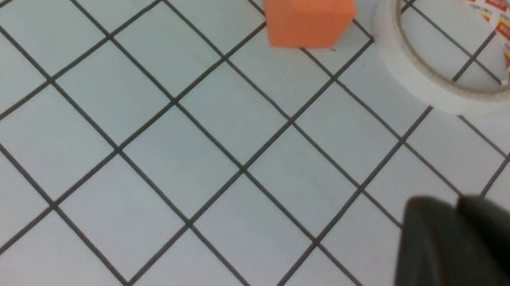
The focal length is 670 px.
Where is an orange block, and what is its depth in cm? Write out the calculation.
Position in the image: (309, 0)
Edges: (264, 2), (353, 2)
Size in pixels = 353 - 264 = 89 px
Actual size ≈ 5.1 cm
Depth = focal length × actual size / size in pixels = 670 × 5.1 / 89 = 38.4 cm
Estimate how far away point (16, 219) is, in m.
0.301
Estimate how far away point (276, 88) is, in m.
0.365
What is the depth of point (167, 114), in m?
0.343
